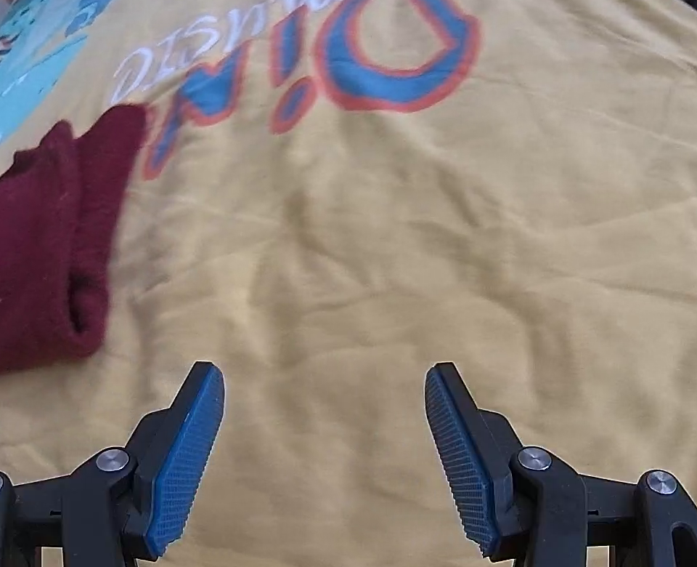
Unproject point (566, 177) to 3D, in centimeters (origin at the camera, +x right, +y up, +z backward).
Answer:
(10.9, 5.1, -20.1)

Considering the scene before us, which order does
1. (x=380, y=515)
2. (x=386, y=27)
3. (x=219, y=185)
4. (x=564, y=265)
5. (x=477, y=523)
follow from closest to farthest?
1. (x=477, y=523)
2. (x=380, y=515)
3. (x=564, y=265)
4. (x=219, y=185)
5. (x=386, y=27)

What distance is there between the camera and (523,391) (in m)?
0.163

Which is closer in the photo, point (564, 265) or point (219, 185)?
point (564, 265)

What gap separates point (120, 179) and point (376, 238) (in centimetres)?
20.6

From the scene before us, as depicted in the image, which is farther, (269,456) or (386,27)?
(386,27)

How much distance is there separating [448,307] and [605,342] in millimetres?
70

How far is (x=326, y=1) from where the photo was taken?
1.199 ft

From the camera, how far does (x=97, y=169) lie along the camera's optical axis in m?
0.283

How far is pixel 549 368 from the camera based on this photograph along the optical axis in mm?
163

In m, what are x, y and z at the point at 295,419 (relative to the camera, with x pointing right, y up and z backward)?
(-0.022, -0.058, -0.185)

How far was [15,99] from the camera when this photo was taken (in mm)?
557

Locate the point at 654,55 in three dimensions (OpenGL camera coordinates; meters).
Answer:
(0.214, 0.151, -0.227)

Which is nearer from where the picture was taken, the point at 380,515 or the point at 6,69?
the point at 380,515

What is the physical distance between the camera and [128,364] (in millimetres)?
226

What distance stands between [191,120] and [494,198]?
232mm

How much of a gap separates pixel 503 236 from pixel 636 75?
0.162m

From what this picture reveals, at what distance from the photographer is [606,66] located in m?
0.233

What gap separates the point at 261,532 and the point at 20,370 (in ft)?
0.693

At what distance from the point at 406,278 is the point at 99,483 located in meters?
0.155

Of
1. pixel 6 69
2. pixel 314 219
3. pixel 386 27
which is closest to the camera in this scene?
pixel 314 219

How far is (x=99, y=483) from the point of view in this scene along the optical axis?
0.215 feet

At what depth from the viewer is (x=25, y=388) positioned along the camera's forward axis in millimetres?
239
